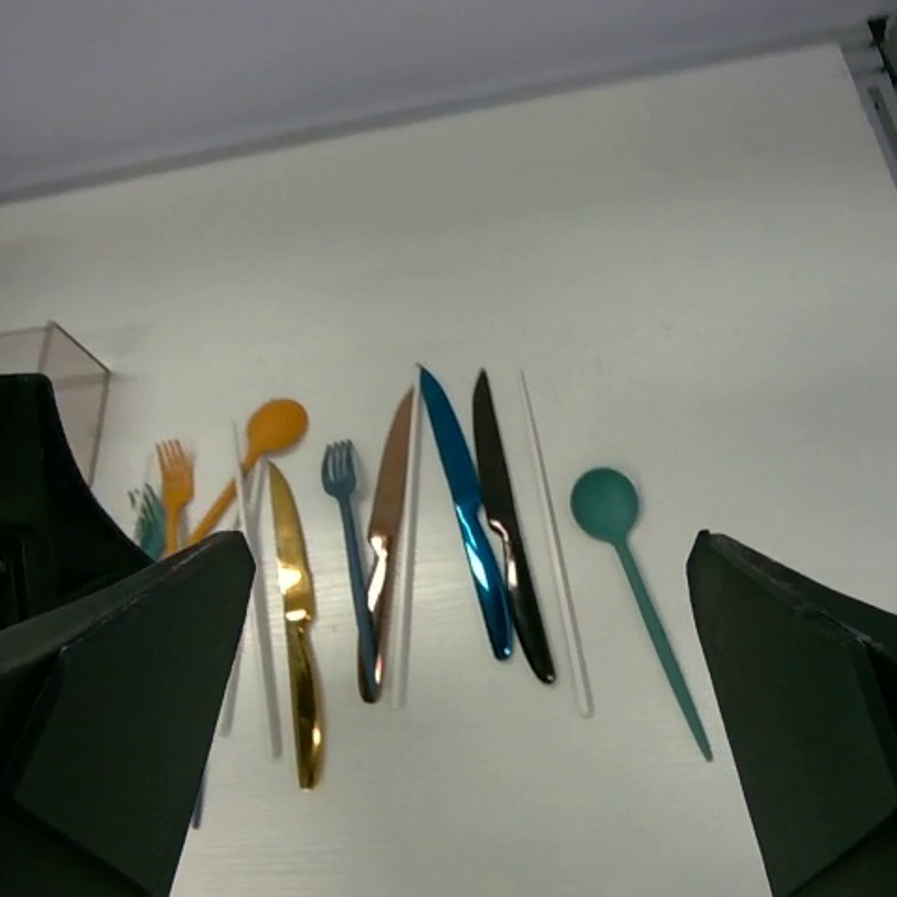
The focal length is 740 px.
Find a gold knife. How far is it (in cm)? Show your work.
Location: (290, 541)
Opposite edges: (285, 479), (316, 782)
Size in the image = √((316 − 285)² + (782 − 479)²) = 305 px
Real size ≈ 19.7 cm
Distance = focal length × real size / size in the image = 740 × 19.7 / 305 = 47.8 cm
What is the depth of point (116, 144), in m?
0.674
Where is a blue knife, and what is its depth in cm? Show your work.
Location: (447, 434)
Opposite edges: (434, 377), (510, 655)
Size in the image = √((510 − 434)² + (655 − 377)²) = 288 px
Real size ≈ 19.9 cm
Distance = focal length × real size / size in the image = 740 × 19.9 / 288 = 51.1 cm
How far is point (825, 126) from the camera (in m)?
0.559
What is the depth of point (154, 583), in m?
0.110
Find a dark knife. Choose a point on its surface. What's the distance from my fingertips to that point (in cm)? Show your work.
Where the fingertips would meet: at (464, 549), depth ≈ 14.9 cm
Dark knife: at (490, 447), depth ≈ 49.7 cm
Ahead = object depth − fingertip depth = 49.7 − 14.9 = 34.8 cm
Right of the fingertips ≈ 1.8 cm
Down from the fingertips ≈ -2.0 cm
Total distance = √(ahead² + right² + down²) = √(34.8² + 1.8² + (-2.0)²) = 34.9 cm
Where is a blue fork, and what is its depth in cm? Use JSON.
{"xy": [341, 477], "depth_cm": 49.5}
